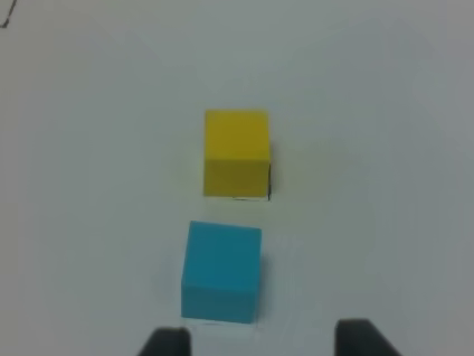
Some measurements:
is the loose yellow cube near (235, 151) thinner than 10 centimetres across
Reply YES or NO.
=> YES
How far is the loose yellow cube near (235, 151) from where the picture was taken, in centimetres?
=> 41.4 centimetres
